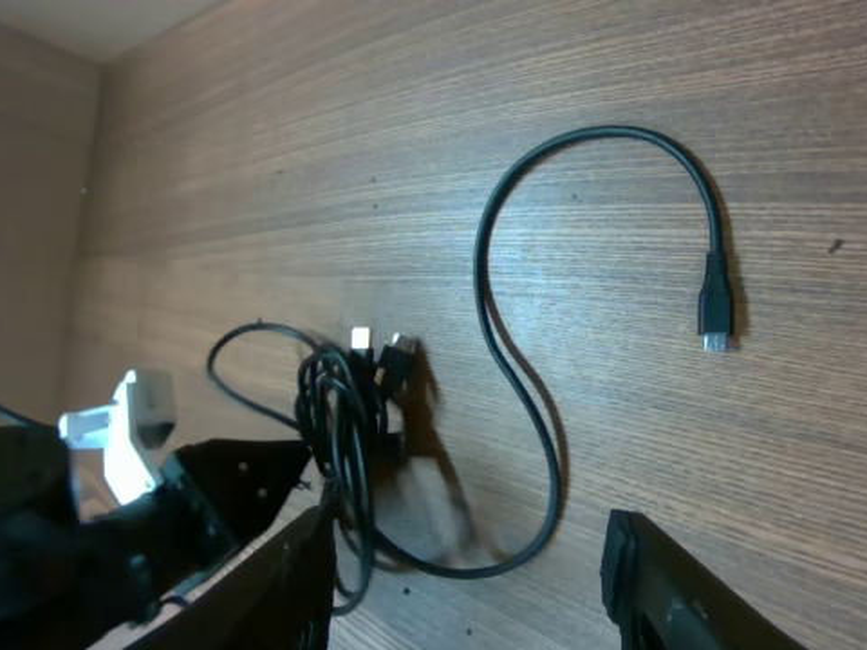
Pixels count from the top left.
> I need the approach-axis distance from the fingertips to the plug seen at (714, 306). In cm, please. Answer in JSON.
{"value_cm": 17.2}
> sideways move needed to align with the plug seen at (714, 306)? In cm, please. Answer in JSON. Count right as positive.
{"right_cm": 10.5}
